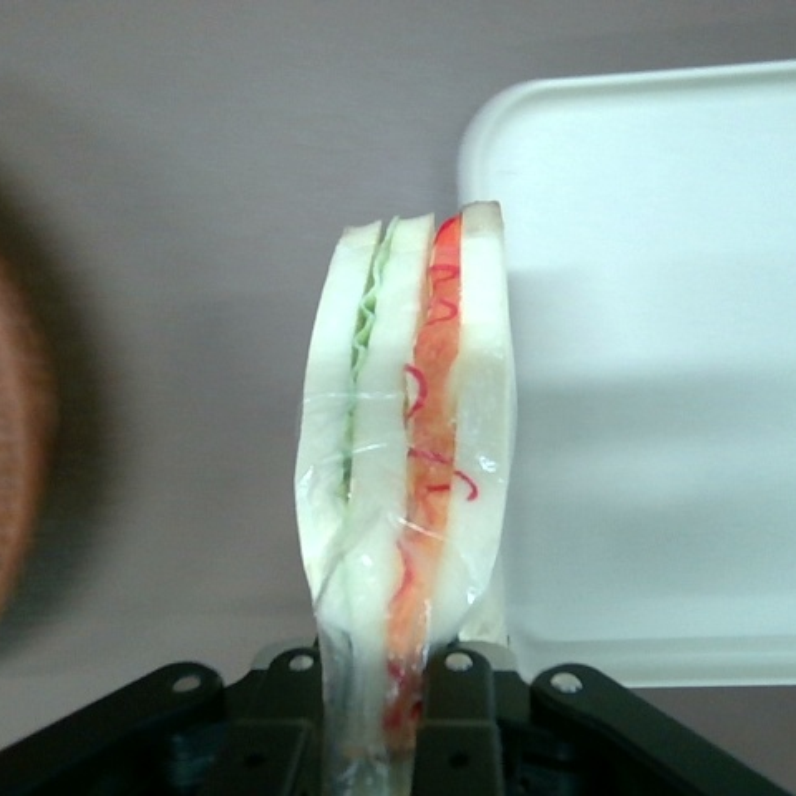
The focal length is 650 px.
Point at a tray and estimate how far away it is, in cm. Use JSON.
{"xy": [742, 383], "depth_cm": 27.4}
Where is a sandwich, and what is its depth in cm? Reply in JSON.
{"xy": [407, 481], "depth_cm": 13.9}
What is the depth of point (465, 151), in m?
0.264
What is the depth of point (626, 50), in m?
0.254
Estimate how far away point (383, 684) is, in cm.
11.6
